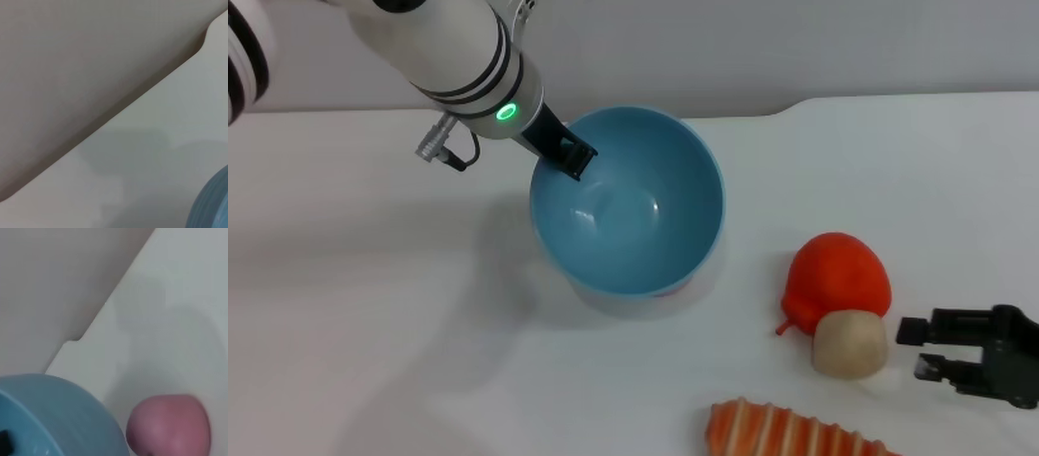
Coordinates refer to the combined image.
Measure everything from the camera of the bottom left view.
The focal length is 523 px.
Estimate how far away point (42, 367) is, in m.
0.711
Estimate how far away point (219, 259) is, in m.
0.387
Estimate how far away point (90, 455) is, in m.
0.331
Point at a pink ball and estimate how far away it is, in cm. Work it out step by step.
Pixel: (168, 434)
Endpoints: (126, 436), (211, 436)
Size in pixels = 211 - 126 = 85 px
Actual size ~ 6.4 cm
Depth = focal length * actual size / size in pixels = 523 * 6.4 / 85 = 39.4 cm
